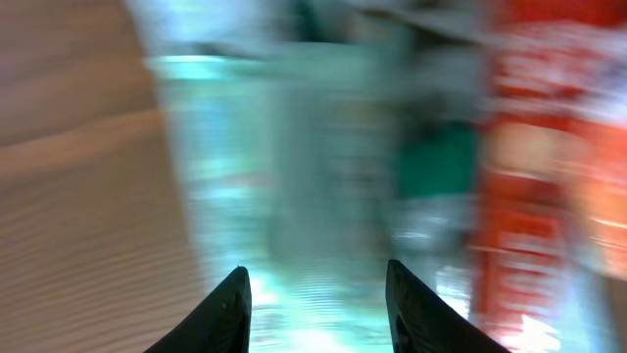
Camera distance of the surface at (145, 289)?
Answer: around 15.3 cm
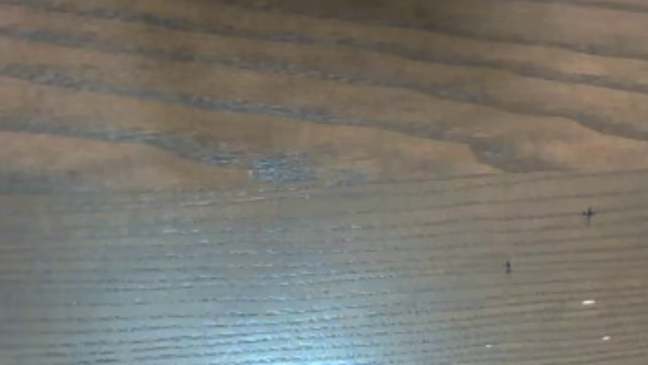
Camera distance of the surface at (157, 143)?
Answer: around 20.3 cm
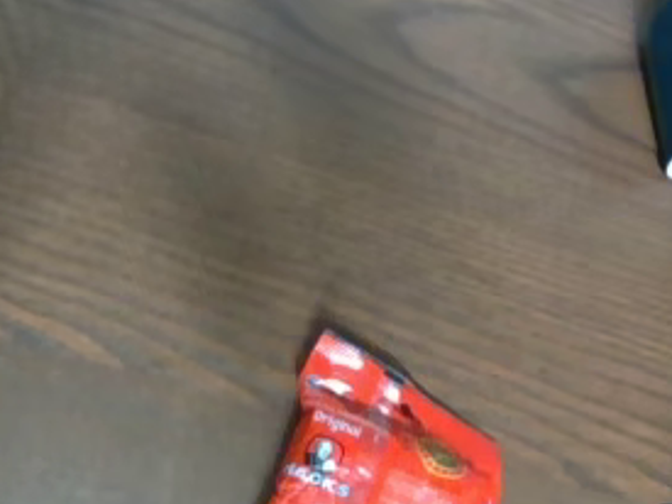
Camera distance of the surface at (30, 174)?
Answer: around 42.6 cm
